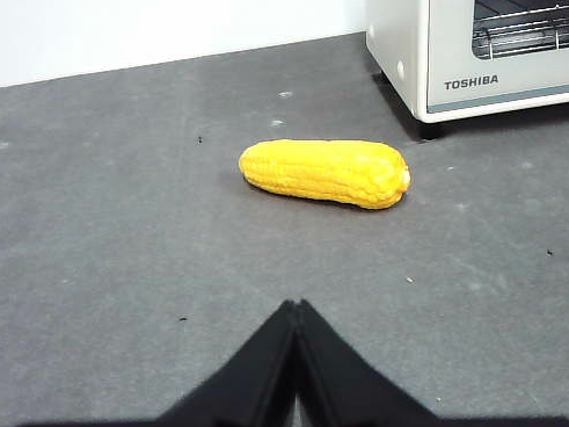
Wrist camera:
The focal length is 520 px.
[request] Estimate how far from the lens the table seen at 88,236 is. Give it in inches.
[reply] 15 inches
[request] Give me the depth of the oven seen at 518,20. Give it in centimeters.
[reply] 37 centimeters
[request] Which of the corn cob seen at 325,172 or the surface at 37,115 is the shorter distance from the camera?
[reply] the corn cob seen at 325,172
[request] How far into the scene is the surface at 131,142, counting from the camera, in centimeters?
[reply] 52 centimeters
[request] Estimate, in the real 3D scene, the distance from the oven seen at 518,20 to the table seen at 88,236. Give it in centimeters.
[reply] 35 centimeters
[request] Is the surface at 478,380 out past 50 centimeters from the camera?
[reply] no
